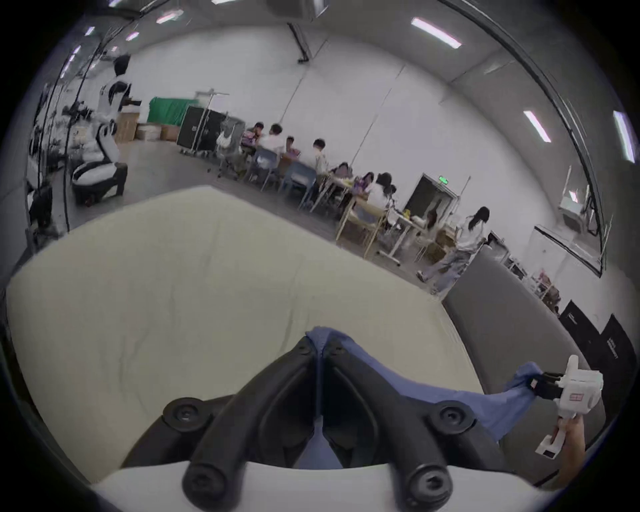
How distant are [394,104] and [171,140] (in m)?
7.468

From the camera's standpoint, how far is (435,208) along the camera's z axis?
5786mm

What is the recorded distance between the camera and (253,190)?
315.3 centimetres

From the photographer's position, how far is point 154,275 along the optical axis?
43.2cm

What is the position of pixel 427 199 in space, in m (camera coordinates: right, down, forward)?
(3.649, -1.949, 5.628)

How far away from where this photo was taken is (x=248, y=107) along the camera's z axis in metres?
4.609

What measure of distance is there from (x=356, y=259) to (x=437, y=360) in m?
0.760

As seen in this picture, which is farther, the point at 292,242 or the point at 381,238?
the point at 381,238

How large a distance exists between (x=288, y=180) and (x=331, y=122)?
131.08 inches

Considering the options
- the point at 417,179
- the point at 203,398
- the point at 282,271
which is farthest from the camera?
the point at 417,179

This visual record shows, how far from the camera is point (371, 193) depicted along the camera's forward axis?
257.4 cm

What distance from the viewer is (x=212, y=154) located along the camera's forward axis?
4.429 meters

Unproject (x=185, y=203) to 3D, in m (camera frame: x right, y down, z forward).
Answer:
(-0.734, -0.290, 0.843)

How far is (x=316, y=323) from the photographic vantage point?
1.960 feet

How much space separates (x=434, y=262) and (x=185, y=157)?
24.063 ft

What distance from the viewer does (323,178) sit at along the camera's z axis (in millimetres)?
3211

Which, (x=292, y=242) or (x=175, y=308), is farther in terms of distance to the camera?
(x=292, y=242)

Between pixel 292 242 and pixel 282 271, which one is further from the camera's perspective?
pixel 292 242

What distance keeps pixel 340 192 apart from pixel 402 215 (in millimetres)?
1956

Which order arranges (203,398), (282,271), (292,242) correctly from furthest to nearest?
(292,242) > (282,271) > (203,398)

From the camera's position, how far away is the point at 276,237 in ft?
3.191

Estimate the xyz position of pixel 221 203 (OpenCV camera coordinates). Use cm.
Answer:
(-60.4, -33.0, 103.3)

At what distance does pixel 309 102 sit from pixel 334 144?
5.151 feet
